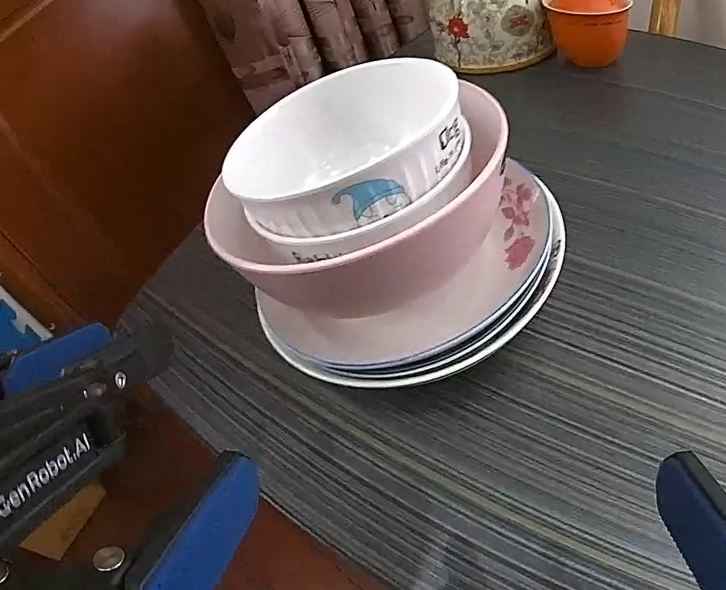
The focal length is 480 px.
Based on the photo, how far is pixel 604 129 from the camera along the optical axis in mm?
330

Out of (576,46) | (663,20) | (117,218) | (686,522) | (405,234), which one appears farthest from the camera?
(117,218)

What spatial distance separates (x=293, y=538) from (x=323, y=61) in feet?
2.771

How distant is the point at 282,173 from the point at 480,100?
10.5 cm

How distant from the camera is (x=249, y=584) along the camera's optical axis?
68.8cm

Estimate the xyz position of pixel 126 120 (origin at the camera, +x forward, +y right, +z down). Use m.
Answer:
(0.785, -0.462, -0.327)

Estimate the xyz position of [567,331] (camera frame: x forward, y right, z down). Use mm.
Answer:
(236, 107, 19)

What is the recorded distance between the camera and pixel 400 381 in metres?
0.214

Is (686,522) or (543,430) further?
(543,430)

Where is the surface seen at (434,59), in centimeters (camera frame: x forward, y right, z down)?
(49.4, 7.1, -27.0)

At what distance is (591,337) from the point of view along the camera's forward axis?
0.228 m

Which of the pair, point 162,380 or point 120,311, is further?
point 120,311

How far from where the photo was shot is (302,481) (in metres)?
0.237

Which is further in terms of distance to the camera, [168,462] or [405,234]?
[168,462]

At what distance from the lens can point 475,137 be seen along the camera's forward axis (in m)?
0.209

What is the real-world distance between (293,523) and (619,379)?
18.2 cm

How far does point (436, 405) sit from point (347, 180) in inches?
4.99

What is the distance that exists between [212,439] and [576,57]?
17.73 inches

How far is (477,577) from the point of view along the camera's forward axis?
177 millimetres

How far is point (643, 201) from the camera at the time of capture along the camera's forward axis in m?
0.272

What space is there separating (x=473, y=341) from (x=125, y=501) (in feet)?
3.284

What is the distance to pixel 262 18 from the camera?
71.9 centimetres

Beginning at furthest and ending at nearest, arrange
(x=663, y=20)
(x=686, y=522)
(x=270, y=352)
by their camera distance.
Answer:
(x=663, y=20) → (x=270, y=352) → (x=686, y=522)
